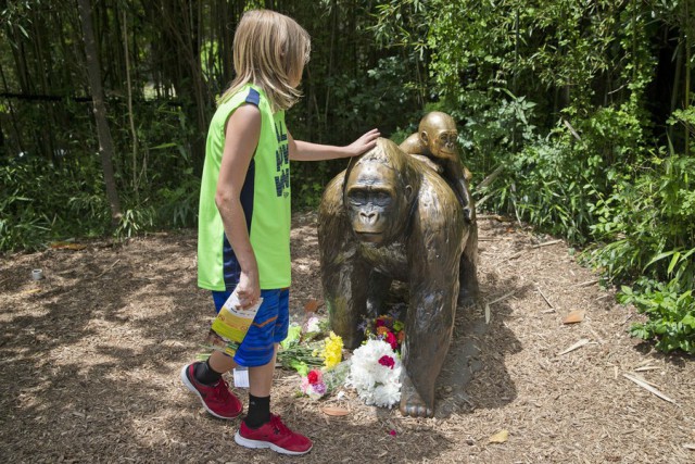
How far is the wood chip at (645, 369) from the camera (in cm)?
340.4
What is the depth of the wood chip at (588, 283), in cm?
427.3
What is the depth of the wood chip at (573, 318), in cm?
389.3
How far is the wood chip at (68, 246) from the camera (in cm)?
527.3
